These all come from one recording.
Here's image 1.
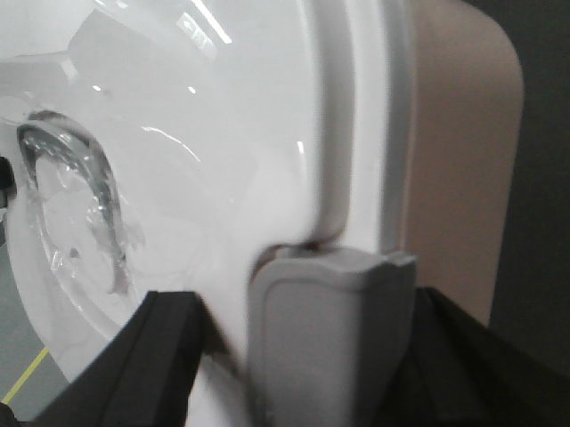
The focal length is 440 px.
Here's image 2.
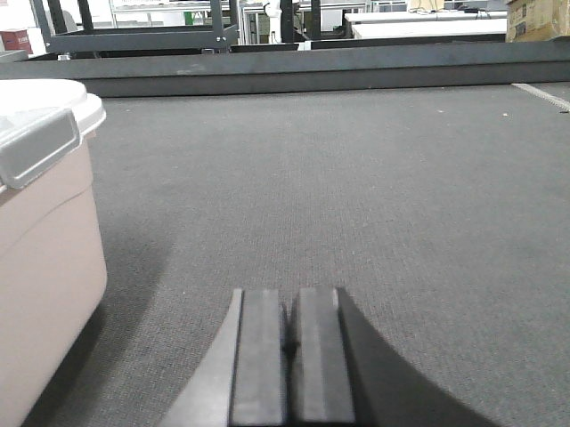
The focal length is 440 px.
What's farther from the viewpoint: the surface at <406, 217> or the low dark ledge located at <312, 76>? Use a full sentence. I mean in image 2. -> Between the surface at <406, 217> and the low dark ledge located at <312, 76>, the object deeper in the scene is the low dark ledge located at <312, 76>.
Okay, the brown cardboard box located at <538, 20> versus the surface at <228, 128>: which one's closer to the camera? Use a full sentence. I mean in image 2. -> Between the surface at <228, 128> and the brown cardboard box located at <538, 20>, the nearer to the camera turns out to be the surface at <228, 128>.
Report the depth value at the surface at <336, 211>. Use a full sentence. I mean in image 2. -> The camera is separated from the surface at <336, 211> by 17.9 inches.
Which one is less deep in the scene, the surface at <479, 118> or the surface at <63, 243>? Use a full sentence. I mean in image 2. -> Comparing the surface at <479, 118> and the surface at <63, 243>, the smaller distance from the camera belongs to the surface at <63, 243>.
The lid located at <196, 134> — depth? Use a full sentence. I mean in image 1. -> From where the picture was taken, the lid located at <196, 134> is about 3.8 inches away.
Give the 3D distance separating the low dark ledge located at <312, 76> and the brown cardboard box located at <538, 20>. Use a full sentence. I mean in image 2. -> The low dark ledge located at <312, 76> and the brown cardboard box located at <538, 20> sit about 18.8 inches from each other.
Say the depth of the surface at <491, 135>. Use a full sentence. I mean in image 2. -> The distance from the camera to the surface at <491, 135> is 24.8 inches.
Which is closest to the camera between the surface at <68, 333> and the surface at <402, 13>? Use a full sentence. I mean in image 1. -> When the surface at <68, 333> and the surface at <402, 13> are compared by distance to the camera, the closer is the surface at <402, 13>.
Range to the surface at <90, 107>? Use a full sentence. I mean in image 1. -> The camera is separated from the surface at <90, 107> by 5.0 inches.
